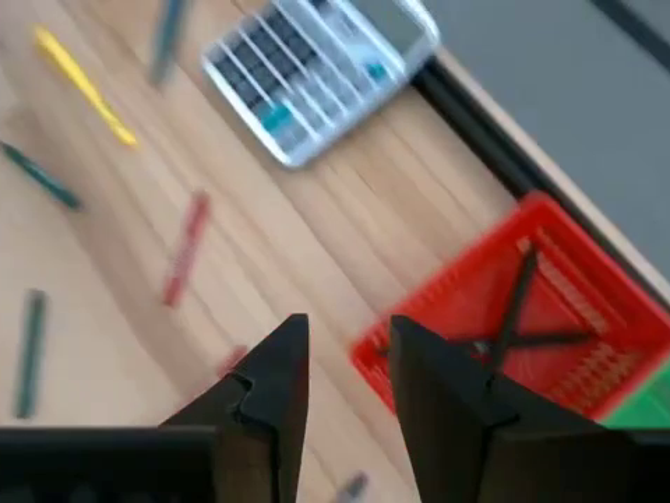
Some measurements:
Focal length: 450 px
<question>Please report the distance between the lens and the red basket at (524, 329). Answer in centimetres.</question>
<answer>31cm.</answer>
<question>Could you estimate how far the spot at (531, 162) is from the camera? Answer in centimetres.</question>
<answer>32cm.</answer>
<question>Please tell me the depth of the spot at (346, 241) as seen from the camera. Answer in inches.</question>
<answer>13in.</answer>
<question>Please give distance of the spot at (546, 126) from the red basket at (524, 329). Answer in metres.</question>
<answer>1.08m.</answer>
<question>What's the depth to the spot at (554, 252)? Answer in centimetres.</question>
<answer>30cm.</answer>
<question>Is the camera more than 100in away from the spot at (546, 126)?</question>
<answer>No.</answer>
